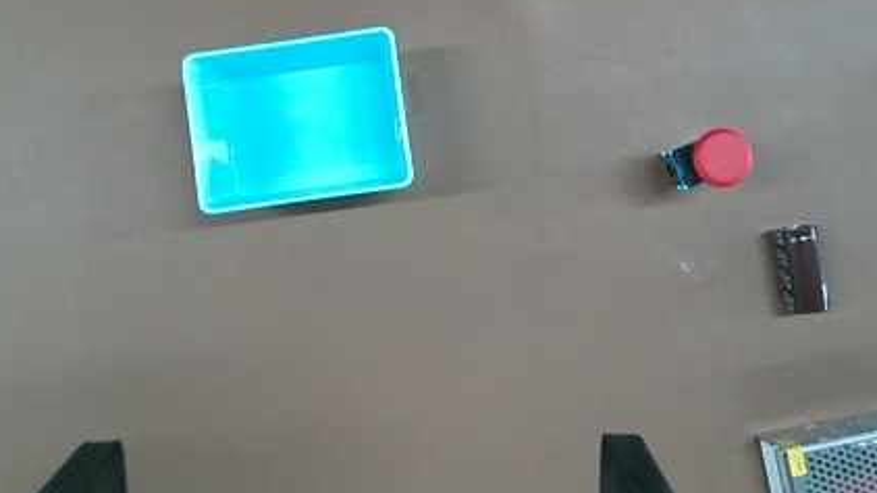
The straight-line distance between the gripper tips and the red button near x=724, y=152 is 42.1 centimetres.
